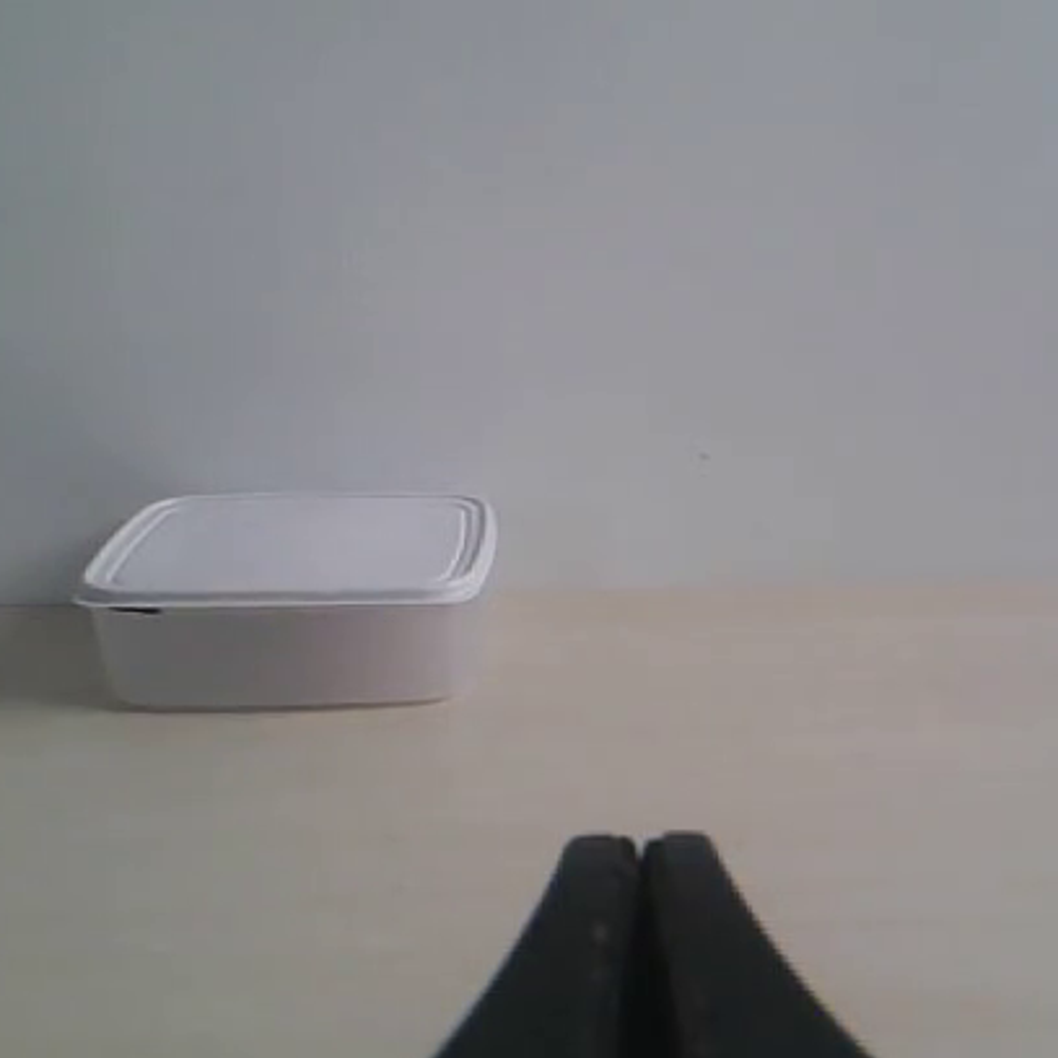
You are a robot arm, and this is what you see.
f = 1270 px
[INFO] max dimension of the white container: 179 millimetres.
